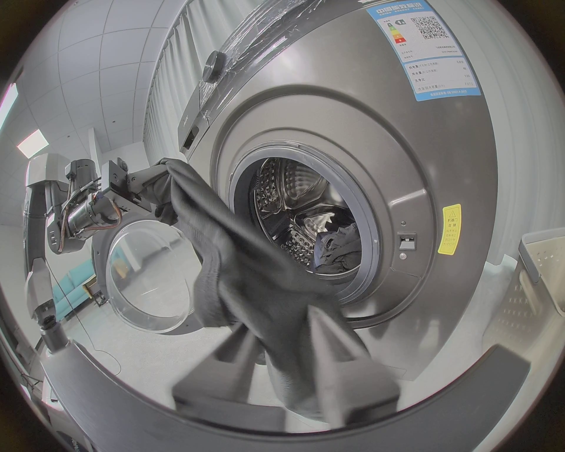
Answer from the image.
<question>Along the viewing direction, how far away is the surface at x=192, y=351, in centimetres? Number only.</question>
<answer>54.0</answer>
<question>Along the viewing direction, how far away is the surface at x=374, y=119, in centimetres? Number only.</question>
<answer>11.3</answer>
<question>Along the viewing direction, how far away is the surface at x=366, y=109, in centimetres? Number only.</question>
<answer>11.2</answer>
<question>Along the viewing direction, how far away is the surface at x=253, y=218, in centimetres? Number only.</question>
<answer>41.2</answer>
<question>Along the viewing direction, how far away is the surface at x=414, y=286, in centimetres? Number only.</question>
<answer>15.1</answer>
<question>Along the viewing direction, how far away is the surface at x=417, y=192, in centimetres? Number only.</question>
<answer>11.7</answer>
